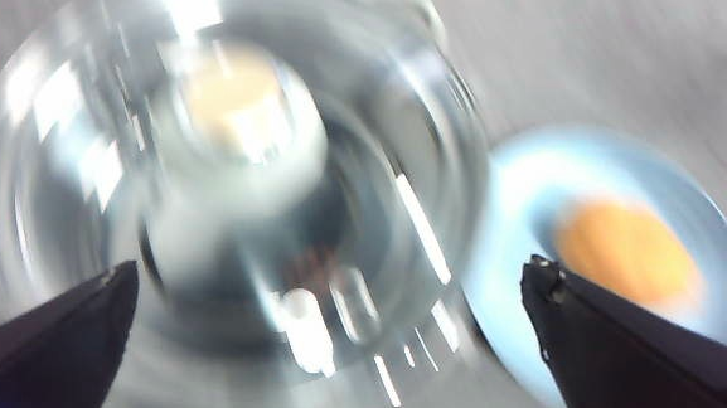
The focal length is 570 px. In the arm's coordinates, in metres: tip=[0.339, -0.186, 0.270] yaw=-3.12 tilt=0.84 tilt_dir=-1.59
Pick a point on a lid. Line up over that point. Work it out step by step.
Lid: at (252, 129)
Spot straight below the gripper: (320, 362)
Offset right in the picture ≈ -0.029 m
Offset up in the picture ≈ 0.080 m
Picture right, in the arm's axes = (cos(yaw), sin(yaw)) = (cos(-3.12), sin(-3.12)) = (-1.000, -0.022)
Picture up, in the arm's axes = (-sin(yaw), cos(yaw)) = (0.022, -1.000)
Move = offset right · picture right + offset up · picture up = -0.029 · (-1.000, -0.022) + 0.080 · (0.022, -1.000) = (0.031, -0.079) m
New position = tip + move = (0.339, -0.186) + (0.031, -0.079) = (0.370, -0.265) m
Distance to move = √(0.031² + (-0.079)²) = 0.085 m
Lined up already (within 0.02 m)? 0.085 ≥ 0.02, so no
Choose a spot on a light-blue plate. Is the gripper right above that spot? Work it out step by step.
Light-blue plate: at (546, 169)
Spot straight below the gripper: (320, 362)
Offset right in the picture ≈ 0.170 m
Offset up in the picture ≈ 0.154 m
Picture right, in the arm's axes = (cos(yaw), sin(yaw)) = (cos(-3.12), sin(-3.12)) = (-1.000, -0.022)
Picture up, in the arm's axes = (-sin(yaw), cos(yaw)) = (0.022, -1.000)
Move = offset right · picture right + offset up · picture up = 0.170 · (-1.000, -0.022) + 0.154 · (0.022, -1.000) = (-0.167, -0.158) m
New position = tip + move = (0.339, -0.186) + (-0.167, -0.158) = (0.172, -0.344) m
Distance to move = √((-0.167)² + (-0.158)²) = 0.230 m
Lined up (within 0.02 m)? 0.230 ≥ 0.02, so no
